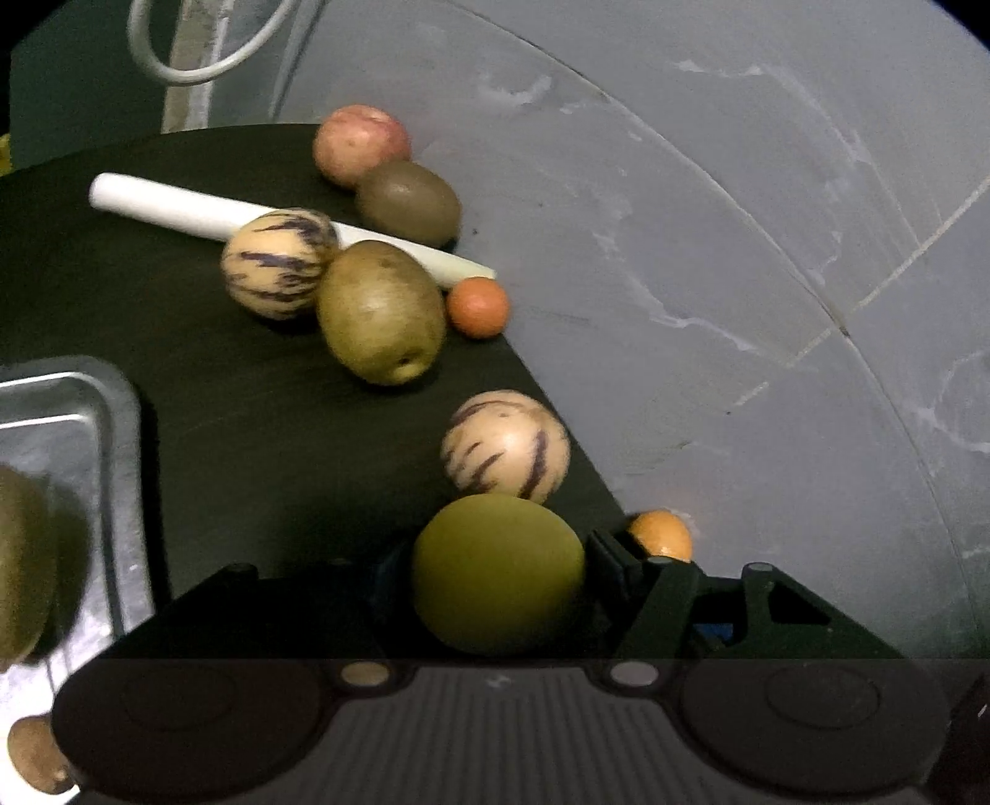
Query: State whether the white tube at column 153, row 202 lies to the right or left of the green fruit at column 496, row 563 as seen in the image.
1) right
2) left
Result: 2
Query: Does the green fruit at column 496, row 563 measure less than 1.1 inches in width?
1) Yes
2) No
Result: 2
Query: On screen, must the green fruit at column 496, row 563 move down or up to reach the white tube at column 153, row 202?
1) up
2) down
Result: 1
